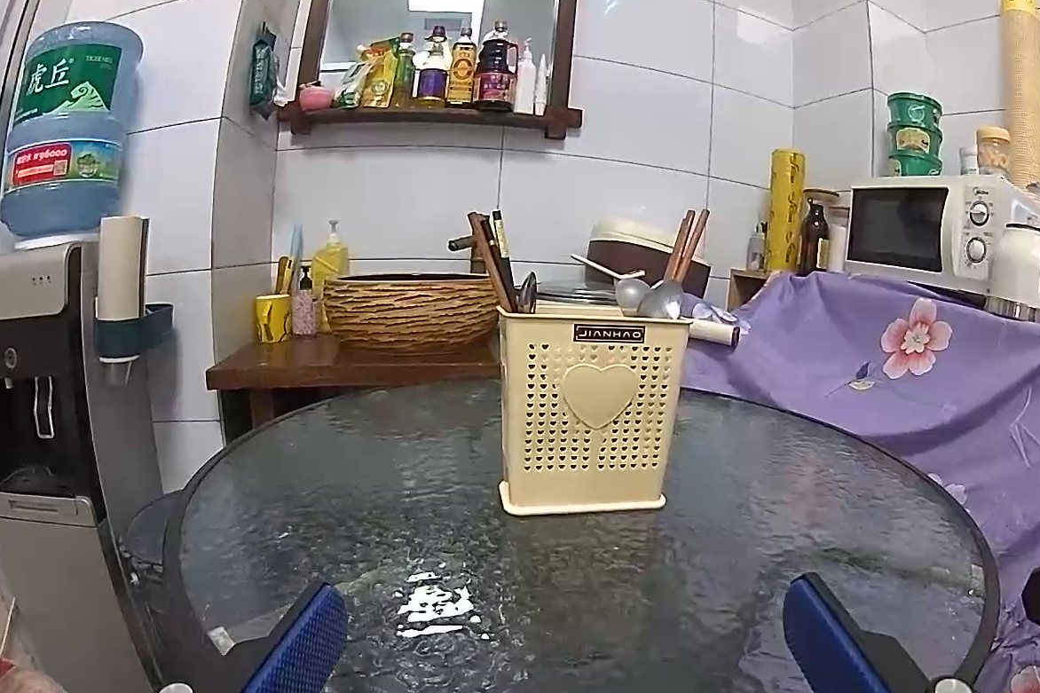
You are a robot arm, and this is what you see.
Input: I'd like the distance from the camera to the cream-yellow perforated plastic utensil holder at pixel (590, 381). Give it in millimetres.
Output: Roughly 395 mm.
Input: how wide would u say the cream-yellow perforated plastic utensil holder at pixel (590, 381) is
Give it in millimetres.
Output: About 133 mm.
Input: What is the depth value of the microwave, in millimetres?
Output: Around 922 mm.
